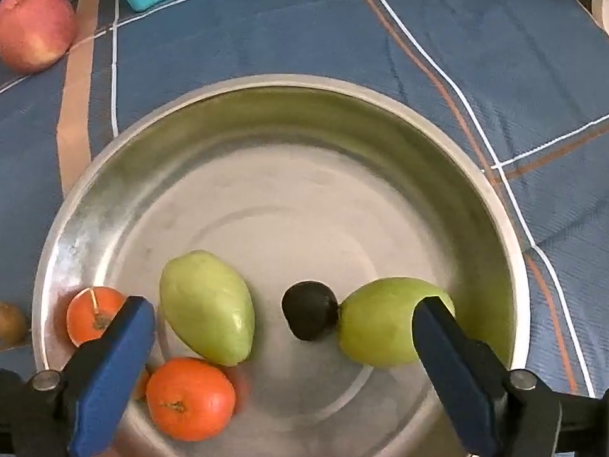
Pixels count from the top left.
If I drag the black fruit @ (308, 301) straight away from the orange @ (92, 307), which way does it move in the image, left or right? Right.
If the black fruit @ (308, 301) were moved to the other side of the orange @ (92, 307), which way would it travel in the picture, left or right? Left.
